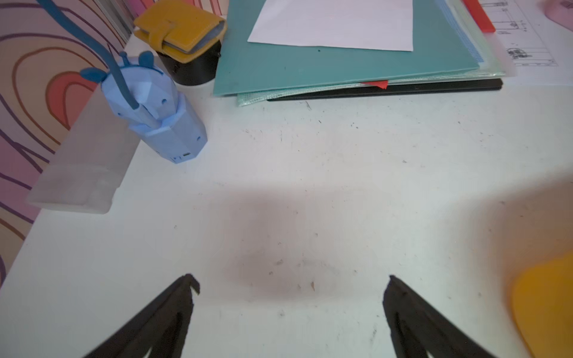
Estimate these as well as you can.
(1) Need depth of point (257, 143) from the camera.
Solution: 24.3 cm
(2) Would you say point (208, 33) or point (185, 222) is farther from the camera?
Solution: point (208, 33)
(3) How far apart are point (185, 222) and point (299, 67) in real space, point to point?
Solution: 21.3 cm
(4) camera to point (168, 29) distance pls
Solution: 24.7 cm
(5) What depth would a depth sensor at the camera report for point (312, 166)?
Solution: 22.6 cm
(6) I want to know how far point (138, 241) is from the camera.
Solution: 20.4 cm
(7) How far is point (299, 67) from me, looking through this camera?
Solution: 24.7 cm
